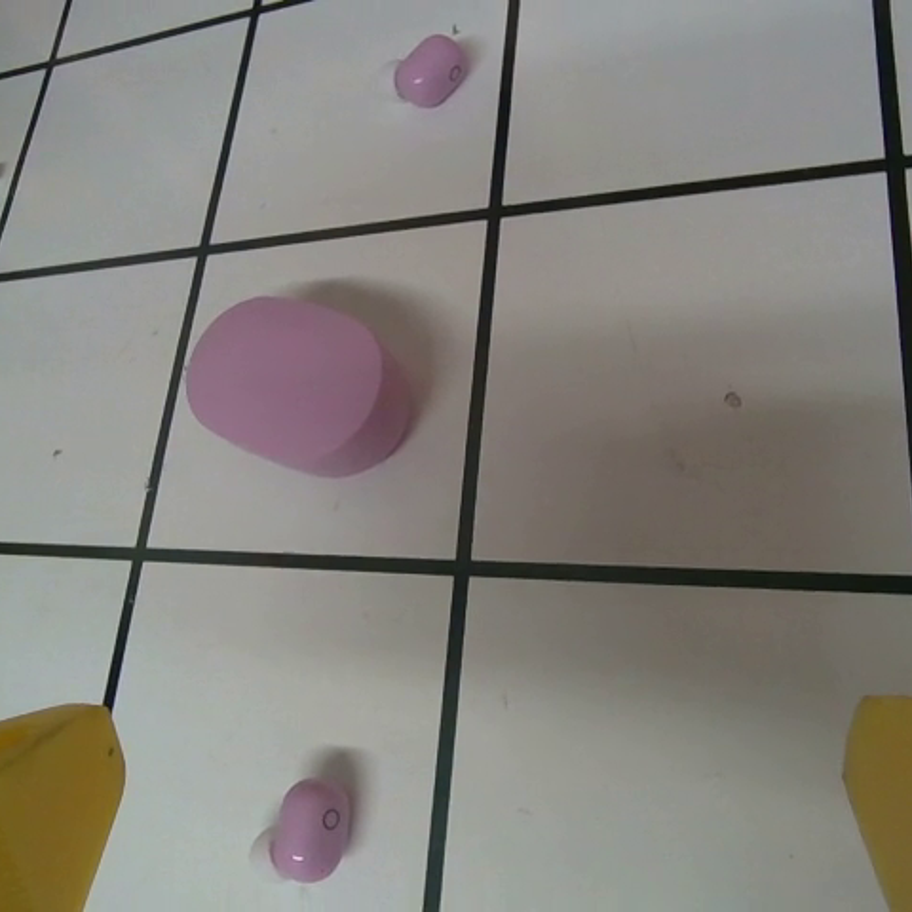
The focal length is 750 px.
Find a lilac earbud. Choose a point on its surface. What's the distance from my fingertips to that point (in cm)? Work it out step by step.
Where the fingertips would meet: pixel (481, 740), depth ≈ 9.3 cm
Lilac earbud: pixel (434, 67), depth ≈ 22.1 cm
Ahead = object depth − fingertip depth = 22.1 − 9.3 = 12.8 cm
Right of the fingertips ≈ -1.1 cm
Down from the fingertips ≈ -15.2 cm
Straight-line distance = √(ahead² + right² + down²) = √(12.8² + (-1.1)² + (-15.2)²) = 19.9 cm
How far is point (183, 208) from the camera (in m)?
0.253
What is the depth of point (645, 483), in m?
0.174
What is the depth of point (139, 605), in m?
0.211
